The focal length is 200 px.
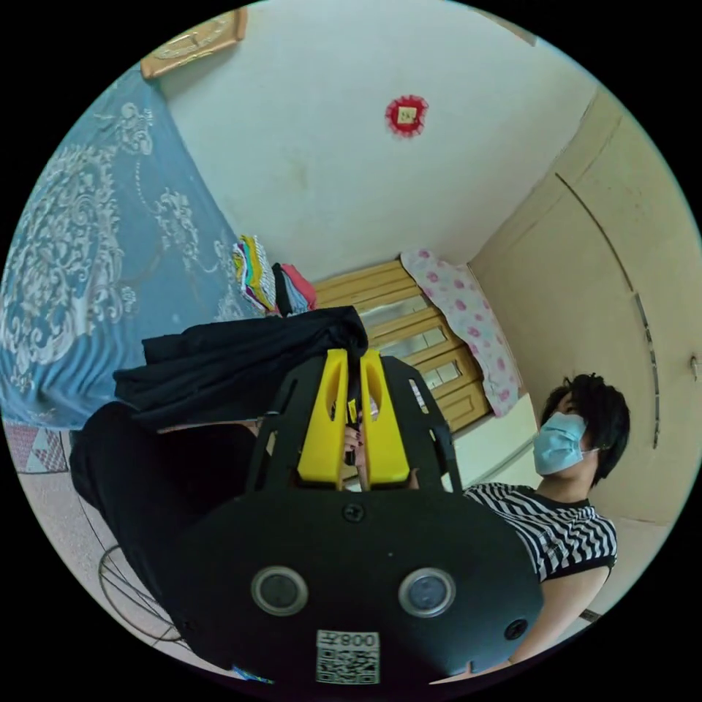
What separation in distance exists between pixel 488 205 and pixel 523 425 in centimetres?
215.7

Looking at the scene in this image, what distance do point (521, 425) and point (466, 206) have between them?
7.010 ft

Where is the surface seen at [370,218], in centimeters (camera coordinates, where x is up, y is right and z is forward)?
(98.6, 11.0, 127.4)

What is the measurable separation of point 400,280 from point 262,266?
1.304 metres

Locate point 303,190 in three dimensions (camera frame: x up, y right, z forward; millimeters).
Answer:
(901, -282, 880)

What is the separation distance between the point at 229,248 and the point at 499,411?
7.679ft

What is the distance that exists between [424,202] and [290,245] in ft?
3.395

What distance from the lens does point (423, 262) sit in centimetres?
182.3

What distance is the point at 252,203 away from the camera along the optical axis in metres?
0.824

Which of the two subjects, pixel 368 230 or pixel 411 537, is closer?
pixel 411 537

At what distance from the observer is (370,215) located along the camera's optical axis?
4.066ft

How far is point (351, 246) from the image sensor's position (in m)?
1.517

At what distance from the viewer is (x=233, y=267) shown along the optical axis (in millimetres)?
847

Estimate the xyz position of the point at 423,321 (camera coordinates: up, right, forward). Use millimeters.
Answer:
(315, 617, 1769)

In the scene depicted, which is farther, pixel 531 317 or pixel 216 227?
pixel 531 317

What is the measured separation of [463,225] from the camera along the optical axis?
1.598 metres

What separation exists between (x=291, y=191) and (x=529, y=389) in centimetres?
279.6

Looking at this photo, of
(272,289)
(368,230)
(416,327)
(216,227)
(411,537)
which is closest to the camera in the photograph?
(411,537)

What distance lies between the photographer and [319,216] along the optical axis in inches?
44.06

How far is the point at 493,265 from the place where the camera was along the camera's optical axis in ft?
6.604

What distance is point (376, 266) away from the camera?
1.877 m

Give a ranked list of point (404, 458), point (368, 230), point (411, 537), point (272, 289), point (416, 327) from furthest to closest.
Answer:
point (416, 327) → point (368, 230) → point (272, 289) → point (404, 458) → point (411, 537)

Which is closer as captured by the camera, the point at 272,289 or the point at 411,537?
the point at 411,537
